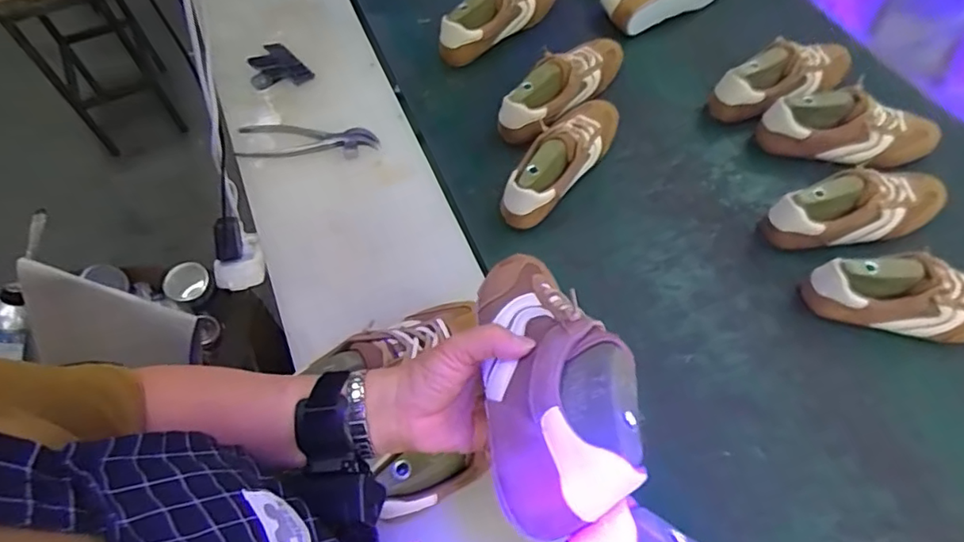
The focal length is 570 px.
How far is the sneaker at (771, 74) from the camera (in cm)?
86.8
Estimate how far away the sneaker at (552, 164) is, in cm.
79.0
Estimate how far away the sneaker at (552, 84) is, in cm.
86.1
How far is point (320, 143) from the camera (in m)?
0.788
